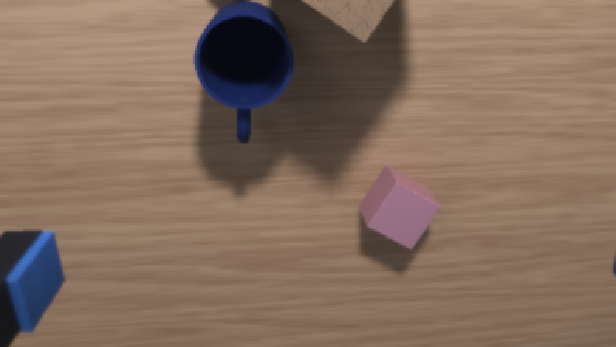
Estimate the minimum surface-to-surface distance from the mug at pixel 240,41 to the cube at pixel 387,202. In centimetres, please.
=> 12.7 cm
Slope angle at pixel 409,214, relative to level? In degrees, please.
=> 0 deg
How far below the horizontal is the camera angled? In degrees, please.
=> 69 deg
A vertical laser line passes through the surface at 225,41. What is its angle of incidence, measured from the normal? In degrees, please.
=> 0 deg
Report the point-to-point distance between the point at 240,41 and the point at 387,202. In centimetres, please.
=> 18.3 cm
